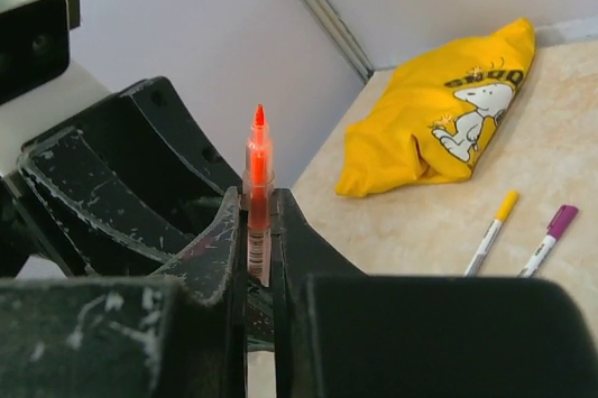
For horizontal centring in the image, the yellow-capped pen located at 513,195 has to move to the left.
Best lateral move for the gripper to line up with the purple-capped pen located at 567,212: right.
